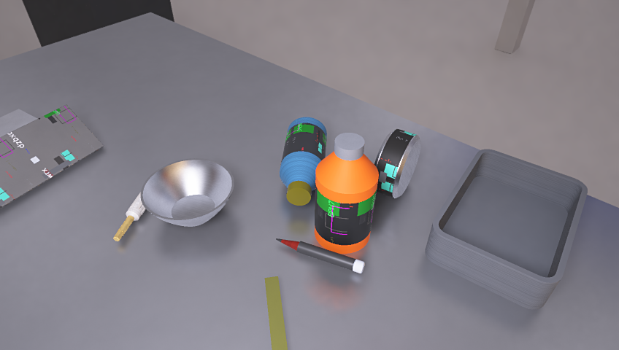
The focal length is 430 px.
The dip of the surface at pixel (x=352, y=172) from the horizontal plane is 52°.
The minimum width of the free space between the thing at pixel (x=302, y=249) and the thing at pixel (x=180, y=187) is 7.2 centimeters.
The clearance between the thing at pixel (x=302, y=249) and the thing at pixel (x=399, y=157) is 10.1 centimeters.
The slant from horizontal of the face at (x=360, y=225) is 90°.
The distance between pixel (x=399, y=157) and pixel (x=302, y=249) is 15.7 centimeters.
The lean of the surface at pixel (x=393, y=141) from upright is 74°.
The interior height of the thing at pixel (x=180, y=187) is 3.8 centimeters.
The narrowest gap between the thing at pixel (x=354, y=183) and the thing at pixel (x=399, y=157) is 2.9 centimeters.
